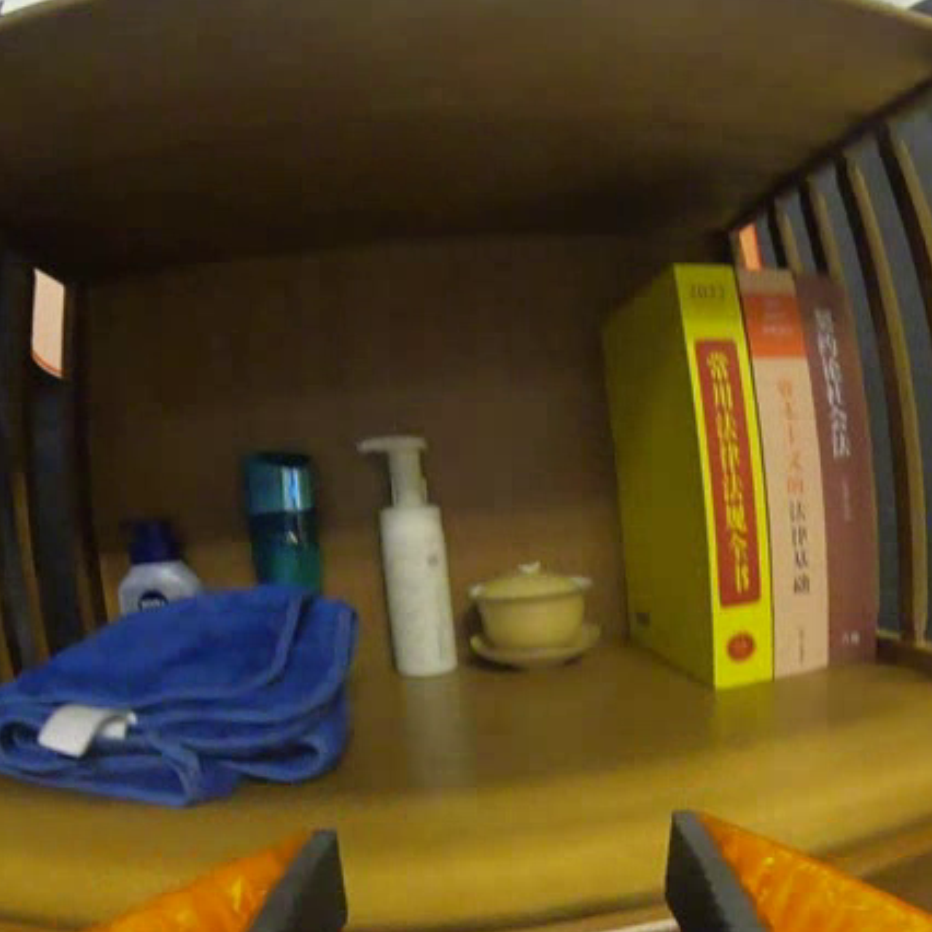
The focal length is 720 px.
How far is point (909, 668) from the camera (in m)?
0.370
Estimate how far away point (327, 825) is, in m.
0.259
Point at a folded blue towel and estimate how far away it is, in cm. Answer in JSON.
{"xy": [182, 701], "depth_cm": 29.7}
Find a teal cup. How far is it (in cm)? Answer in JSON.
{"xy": [281, 519], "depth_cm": 48.1}
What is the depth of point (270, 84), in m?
0.265
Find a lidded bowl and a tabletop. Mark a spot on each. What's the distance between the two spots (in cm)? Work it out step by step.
Lidded bowl: pixel (532, 613), depth ≈ 46.7 cm
Tabletop: pixel (565, 810), depth ≈ 26.2 cm
Difference across the image ≈ 7.0 cm
Depth difference = 46.7 − 26.2 = 20.5 cm
Distance = √(difference across the image² + depth difference²) = √(7.0² + 20.5²) = 21.7 cm
